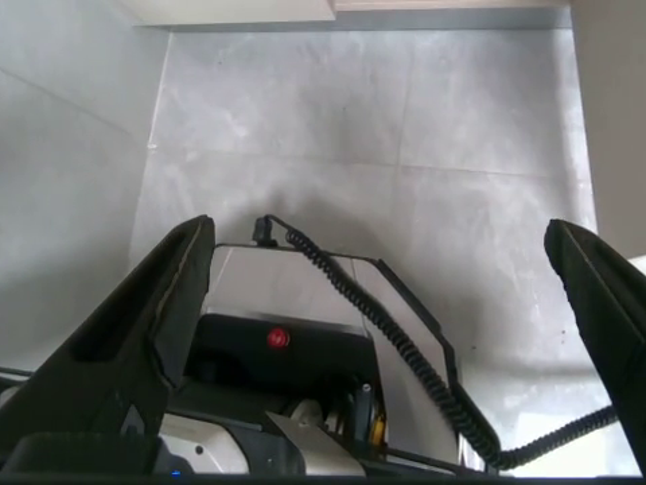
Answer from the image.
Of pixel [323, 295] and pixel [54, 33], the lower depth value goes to pixel [323, 295].
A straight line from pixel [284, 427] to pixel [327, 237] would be 0.494 metres long.
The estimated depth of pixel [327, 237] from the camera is 0.844 metres.
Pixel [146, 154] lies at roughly 0.990 metres from the camera.
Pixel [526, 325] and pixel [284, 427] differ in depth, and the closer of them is pixel [284, 427].
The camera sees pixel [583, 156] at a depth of 0.719 metres.
